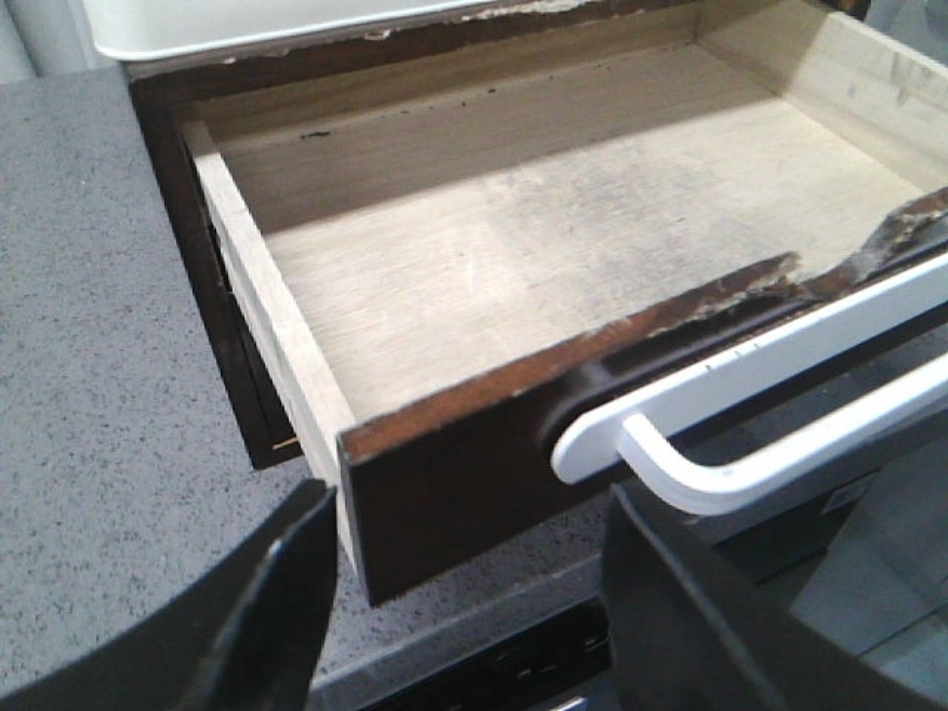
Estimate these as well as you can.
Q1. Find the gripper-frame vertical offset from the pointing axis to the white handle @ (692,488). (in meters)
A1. 0.03 down

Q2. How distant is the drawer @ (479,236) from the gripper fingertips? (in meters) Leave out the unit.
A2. 0.22

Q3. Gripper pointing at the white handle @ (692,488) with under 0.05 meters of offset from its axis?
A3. No.

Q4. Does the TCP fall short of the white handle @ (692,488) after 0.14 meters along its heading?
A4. No.

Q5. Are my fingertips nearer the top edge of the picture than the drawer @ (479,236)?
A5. No.

